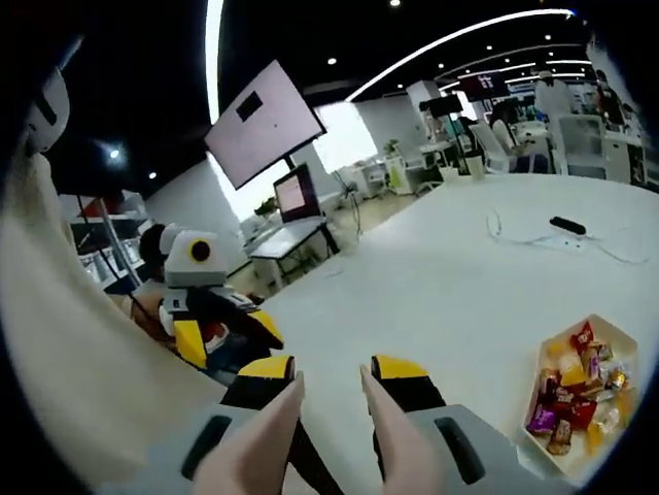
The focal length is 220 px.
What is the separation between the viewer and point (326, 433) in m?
0.223

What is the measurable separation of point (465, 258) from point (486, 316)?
0.625 feet

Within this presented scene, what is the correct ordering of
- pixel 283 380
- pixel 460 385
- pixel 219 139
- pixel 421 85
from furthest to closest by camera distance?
pixel 421 85, pixel 219 139, pixel 460 385, pixel 283 380

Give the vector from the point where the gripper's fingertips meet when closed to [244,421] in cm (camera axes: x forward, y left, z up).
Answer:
(-8.1, 3.8, 0.6)

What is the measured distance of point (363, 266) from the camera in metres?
0.587

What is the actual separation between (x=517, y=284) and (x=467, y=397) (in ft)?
0.822

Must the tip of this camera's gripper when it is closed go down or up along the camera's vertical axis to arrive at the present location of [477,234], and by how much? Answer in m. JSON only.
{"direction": "up", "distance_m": 0.111}

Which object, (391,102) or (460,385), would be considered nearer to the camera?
(460,385)

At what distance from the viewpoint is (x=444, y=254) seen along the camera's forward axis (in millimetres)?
497

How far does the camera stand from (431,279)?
436 millimetres

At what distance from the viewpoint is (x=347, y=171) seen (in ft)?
14.673

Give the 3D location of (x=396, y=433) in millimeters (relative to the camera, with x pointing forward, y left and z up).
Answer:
(46, -19, -53)

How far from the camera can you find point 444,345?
11.25 inches

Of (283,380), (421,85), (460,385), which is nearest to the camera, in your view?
(283,380)

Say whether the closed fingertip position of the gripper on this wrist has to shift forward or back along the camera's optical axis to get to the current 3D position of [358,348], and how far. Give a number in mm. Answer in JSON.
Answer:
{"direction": "forward", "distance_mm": 223}

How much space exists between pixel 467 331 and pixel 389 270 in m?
0.267

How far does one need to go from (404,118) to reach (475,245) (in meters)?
6.270

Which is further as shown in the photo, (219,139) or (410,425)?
(219,139)

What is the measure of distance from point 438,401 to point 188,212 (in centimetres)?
447.2

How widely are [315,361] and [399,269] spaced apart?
0.295 metres

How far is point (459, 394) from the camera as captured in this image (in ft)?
0.675

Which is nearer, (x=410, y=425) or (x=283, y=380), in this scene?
(x=410, y=425)

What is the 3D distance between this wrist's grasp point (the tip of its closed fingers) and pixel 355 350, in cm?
25.0

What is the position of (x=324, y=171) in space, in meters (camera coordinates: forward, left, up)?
(4.814, 0.185, 1.924)

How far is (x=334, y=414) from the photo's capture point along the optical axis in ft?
0.822

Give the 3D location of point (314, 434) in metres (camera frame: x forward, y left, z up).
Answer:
(0.226, 0.025, -0.251)

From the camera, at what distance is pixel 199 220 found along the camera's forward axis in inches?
140.86
